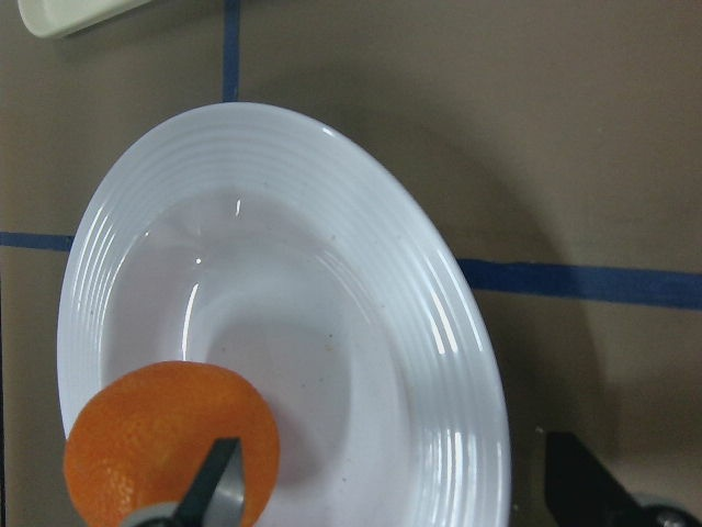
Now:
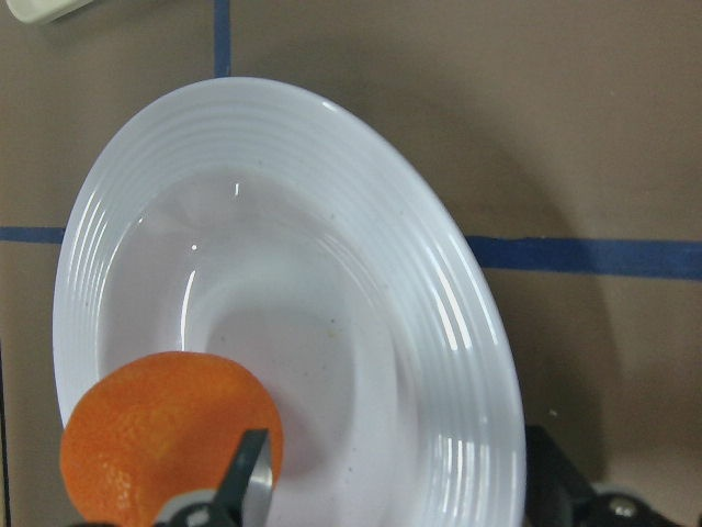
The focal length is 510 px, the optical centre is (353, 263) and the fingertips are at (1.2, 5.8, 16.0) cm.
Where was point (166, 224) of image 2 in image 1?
[171, 238]
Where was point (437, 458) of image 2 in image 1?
[427, 467]
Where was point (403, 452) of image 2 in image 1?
[396, 463]
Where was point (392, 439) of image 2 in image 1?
[385, 449]
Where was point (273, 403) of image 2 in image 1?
[271, 413]
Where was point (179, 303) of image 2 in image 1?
[182, 314]
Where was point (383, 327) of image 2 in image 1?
[379, 343]
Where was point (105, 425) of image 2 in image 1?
[109, 432]
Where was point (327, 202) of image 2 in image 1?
[328, 224]
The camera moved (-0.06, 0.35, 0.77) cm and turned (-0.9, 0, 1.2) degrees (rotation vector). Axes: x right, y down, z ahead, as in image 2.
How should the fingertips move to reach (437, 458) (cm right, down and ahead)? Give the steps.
In image 1: (427, 467)
Lens distortion: small
Without the rotation = (427, 467) rotated by (0.9, 0, -1.2) degrees = (431, 456)
Parallax in x = 431 − 437 = -6 px, too small to triangulate
Depth by eye ≈ 14.6 cm
Right of the camera = (x − centre x) × depth ÷ focal length = (437 − 353) × 14.6 ÷ 510 = 2.4 cm
Down from the camera = (y − centre y) × depth ÷ focal length = (458 − 263) × 14.6 ÷ 510 = 5.6 cm
Offset = (right, down, depth) − fingertips = (2.4, 5.6, 14.6) − (1.2, 5.8, 16.0) = (1.2, -0.2, -1.4) cm
Is that point where the fingertips would close? yes
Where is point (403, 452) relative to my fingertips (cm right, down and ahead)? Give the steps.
In image 1: (396, 463)
Lens distortion: small
Without the rotation = (396, 463) rotated by (0.9, 0, -1.2) degrees = (400, 453)
Parallax in x = 400 − 403 = -3 px, too small to triangulate
Depth by eye ≈ 16.5 cm
Right of the camera = (x − centre x) × depth ÷ focal length = (403 − 353) × 16.5 ÷ 510 = 1.6 cm
Down from the camera = (y − centre y) × depth ÷ focal length = (452 − 263) × 16.5 ÷ 510 = 6.1 cm
Offset = (right, down, depth) − fingertips = (1.6, 6.1, 16.5) − (1.2, 5.8, 16.0) = (0.4, 0.3, 0.5) cm
Is that point where the fingertips would close? yes
